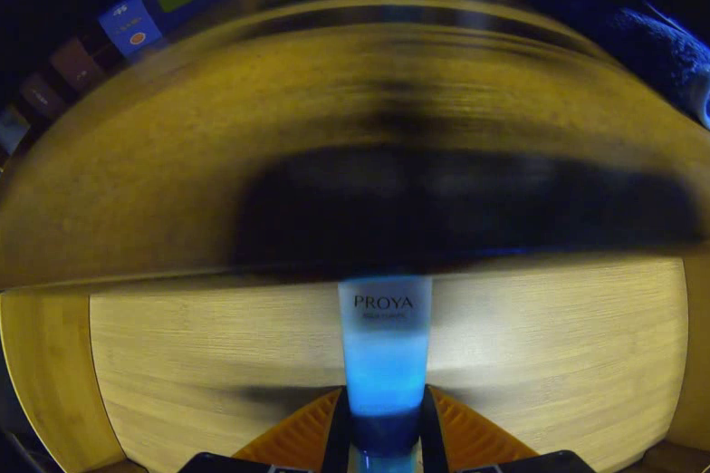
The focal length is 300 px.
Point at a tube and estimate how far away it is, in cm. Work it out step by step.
Pixel: (384, 366)
Edge pixels: (346, 381), (426, 381)
Span in the image = 426 - 346 = 80 px
Physical span ≈ 3.1 cm
Distance = focal length * physical span / span in the image = 300 * 3.1 / 80 = 11.6 cm
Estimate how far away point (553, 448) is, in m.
0.149
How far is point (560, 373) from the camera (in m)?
0.149
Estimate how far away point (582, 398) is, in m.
0.149
